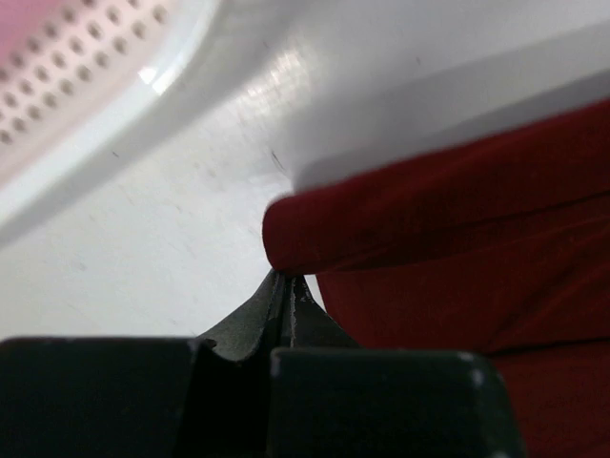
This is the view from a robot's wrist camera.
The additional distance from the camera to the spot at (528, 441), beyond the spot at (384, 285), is 2.3 inches.
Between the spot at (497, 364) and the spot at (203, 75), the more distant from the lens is the spot at (497, 364).
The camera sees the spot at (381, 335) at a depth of 8.7 inches.
